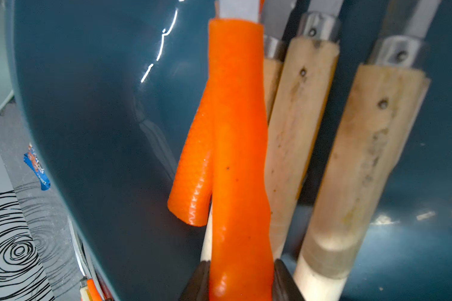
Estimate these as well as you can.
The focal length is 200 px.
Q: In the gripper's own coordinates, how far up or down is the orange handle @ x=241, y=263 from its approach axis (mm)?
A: 18 mm up
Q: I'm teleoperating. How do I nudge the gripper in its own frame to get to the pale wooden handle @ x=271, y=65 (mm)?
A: 12 mm to the right, 82 mm up, 30 mm forward
